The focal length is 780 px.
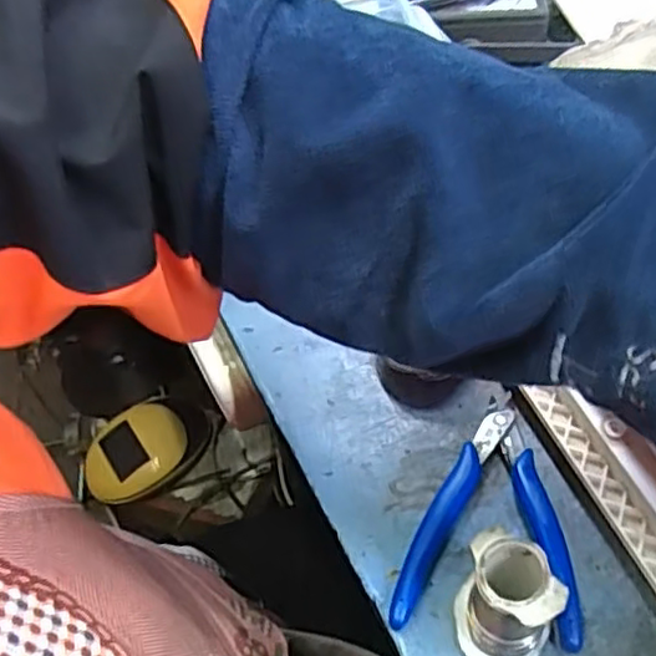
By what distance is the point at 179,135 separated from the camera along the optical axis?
0.230 m

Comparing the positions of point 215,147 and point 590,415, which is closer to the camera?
point 215,147

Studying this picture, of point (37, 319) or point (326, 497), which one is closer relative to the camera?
point (37, 319)

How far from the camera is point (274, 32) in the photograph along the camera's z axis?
23.5cm

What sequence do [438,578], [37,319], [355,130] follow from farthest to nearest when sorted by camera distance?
[438,578]
[37,319]
[355,130]

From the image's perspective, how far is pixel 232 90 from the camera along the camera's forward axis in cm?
23.0

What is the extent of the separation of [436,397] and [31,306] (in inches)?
9.16

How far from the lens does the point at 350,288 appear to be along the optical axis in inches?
9.35

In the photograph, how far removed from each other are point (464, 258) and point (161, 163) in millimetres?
96

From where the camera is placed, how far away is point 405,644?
0.343 meters

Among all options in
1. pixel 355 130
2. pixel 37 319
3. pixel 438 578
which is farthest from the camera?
pixel 438 578

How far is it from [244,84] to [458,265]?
0.273ft

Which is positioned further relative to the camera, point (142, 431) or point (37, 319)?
point (142, 431)

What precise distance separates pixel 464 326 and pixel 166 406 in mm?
1100

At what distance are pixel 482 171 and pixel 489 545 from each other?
0.510ft

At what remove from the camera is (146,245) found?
0.234 meters

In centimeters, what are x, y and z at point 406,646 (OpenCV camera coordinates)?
(3.4, 13.7, 34.3)

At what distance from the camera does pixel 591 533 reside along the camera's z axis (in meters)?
0.358

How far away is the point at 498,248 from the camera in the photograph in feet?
0.683

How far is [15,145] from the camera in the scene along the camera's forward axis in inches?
7.97

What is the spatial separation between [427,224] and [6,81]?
4.47 inches

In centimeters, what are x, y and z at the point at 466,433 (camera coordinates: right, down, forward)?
(7.1, 5.4, 39.8)

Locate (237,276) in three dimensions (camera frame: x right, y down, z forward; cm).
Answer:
(-3.0, -1.7, 26.6)
